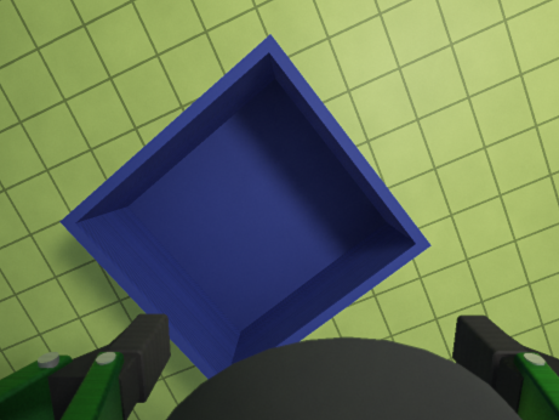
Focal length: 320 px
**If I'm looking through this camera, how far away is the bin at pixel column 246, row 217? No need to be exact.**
26 cm

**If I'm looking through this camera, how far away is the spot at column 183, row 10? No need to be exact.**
24 cm

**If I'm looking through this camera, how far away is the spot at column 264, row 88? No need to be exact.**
24 cm

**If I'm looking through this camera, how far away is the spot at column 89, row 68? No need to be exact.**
25 cm

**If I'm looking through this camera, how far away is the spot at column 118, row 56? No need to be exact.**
24 cm

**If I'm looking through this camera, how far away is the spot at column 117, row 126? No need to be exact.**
25 cm

